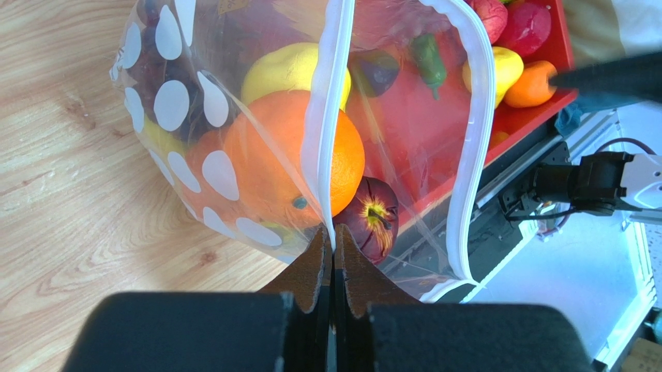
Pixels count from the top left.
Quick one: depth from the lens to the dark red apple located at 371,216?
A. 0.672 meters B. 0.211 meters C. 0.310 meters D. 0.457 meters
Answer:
B
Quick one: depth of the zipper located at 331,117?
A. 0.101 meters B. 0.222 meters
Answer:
A
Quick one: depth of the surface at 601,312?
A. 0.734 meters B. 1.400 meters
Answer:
A
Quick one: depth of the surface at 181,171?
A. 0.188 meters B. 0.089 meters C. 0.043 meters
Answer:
A
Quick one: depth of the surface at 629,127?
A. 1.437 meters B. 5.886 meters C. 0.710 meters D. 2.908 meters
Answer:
C
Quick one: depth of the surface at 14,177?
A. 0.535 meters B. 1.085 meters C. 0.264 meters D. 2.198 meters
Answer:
C
